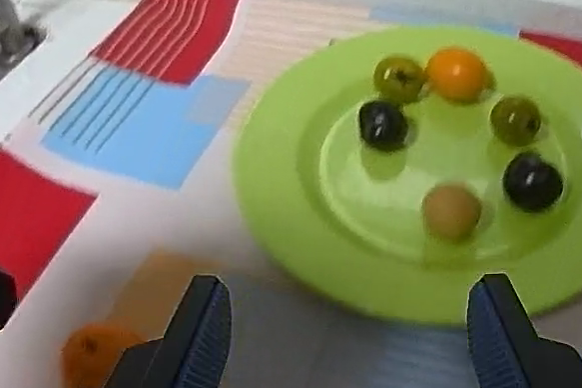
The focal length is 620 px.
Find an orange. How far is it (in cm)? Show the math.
Pixel: (458, 74)
Edges: (434, 53), (480, 95)
Size in the image = √((480 − 434)² + (95 − 53)²) = 62 px
Physical size ≈ 3.6 cm
Distance = focal length × physical size ÷ size in the image = 620 × 3.6 ÷ 62 = 36.0 cm
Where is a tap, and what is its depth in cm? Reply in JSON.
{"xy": [3, 34], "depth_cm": 45.8}
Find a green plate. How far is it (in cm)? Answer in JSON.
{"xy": [336, 210], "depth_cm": 30.6}
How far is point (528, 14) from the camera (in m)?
0.40
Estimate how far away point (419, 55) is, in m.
0.38
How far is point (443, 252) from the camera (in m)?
0.28
